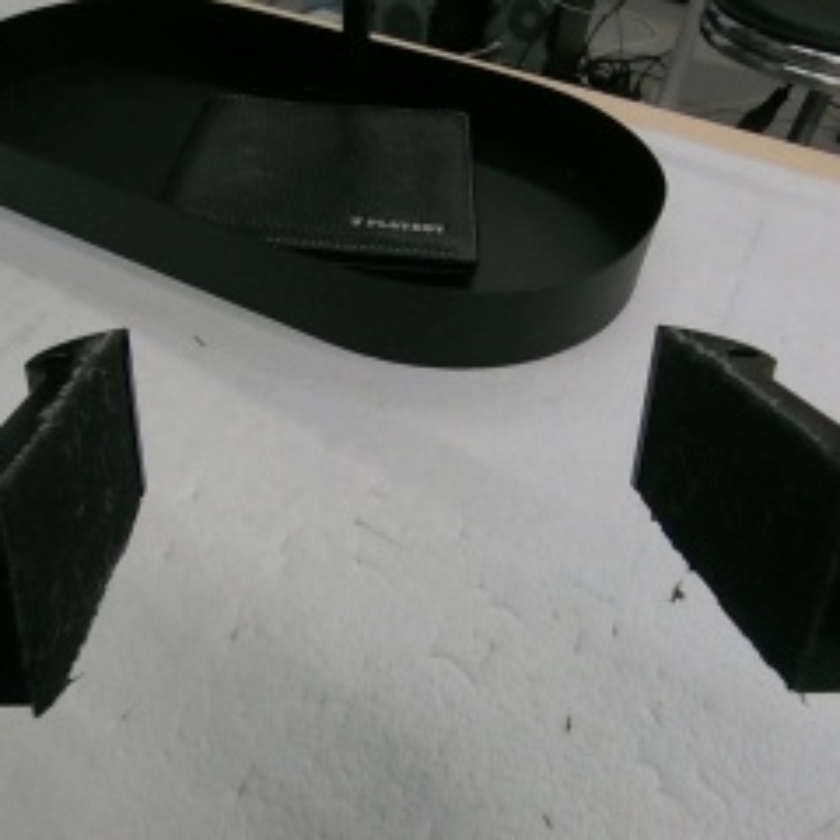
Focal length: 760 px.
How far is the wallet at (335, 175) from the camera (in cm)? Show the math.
Actual size ≈ 10.9 cm
Edges: (180, 158), (472, 191)
Apparent size = √((472 − 180)² + (191 − 158)²) = 294 px
Depth = focal length × actual size ÷ apparent size = 760 × 10.9 ÷ 294 = 28.2 cm
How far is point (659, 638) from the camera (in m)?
0.17
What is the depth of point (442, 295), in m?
0.21
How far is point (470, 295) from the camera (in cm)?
21.4
